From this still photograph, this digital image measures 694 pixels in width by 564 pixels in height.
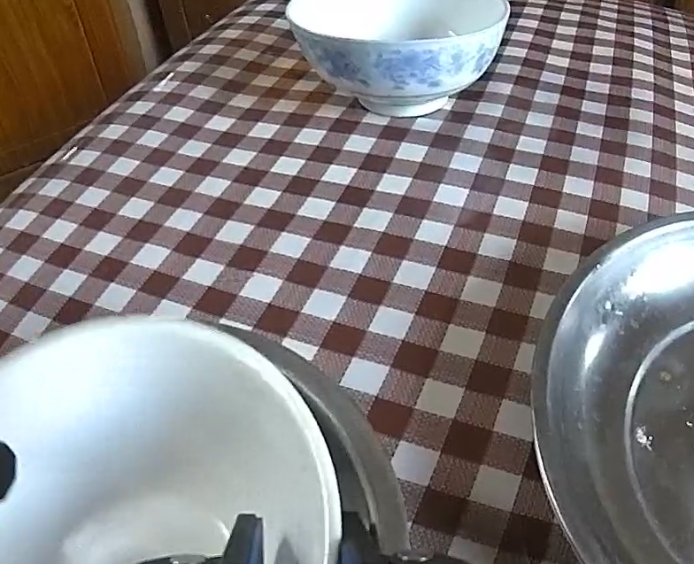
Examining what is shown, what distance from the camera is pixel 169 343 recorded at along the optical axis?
16.3 centimetres

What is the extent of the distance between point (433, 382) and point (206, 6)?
875 mm

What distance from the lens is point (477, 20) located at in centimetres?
37.7

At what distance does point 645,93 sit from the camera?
396mm

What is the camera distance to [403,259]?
301mm

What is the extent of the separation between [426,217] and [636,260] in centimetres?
10.7

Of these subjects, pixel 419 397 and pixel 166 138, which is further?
pixel 166 138

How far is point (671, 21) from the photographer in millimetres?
495

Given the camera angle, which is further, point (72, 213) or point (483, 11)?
point (483, 11)

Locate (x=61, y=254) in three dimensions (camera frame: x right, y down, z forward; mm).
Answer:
(-145, -17, 314)

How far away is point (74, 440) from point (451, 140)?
268 mm

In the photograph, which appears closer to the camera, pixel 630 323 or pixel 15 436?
pixel 15 436

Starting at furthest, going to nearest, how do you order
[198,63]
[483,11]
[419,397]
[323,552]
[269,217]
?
[198,63] → [483,11] → [269,217] → [419,397] → [323,552]

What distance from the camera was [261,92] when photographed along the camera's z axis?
424 millimetres

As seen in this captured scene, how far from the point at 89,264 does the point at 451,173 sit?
0.192 m

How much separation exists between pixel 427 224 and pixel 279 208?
0.246 feet

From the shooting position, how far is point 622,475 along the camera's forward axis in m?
0.208

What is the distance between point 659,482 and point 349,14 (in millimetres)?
329

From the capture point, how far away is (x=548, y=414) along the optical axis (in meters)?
0.202

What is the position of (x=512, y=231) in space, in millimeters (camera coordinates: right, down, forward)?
(80, -25, 309)

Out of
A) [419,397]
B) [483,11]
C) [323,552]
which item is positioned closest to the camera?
[323,552]

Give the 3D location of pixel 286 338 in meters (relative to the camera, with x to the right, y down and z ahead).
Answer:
(-0.025, 0.023, 0.271)

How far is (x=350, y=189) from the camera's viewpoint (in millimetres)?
341
